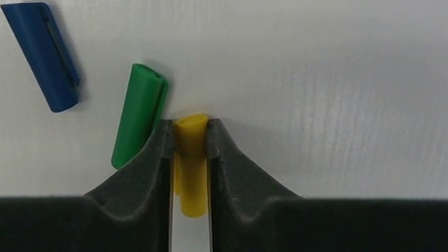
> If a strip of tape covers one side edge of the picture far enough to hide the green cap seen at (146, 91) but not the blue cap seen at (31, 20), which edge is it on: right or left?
right
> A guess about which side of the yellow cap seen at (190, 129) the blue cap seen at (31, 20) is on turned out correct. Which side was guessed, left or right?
left
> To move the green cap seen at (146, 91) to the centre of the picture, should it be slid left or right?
right
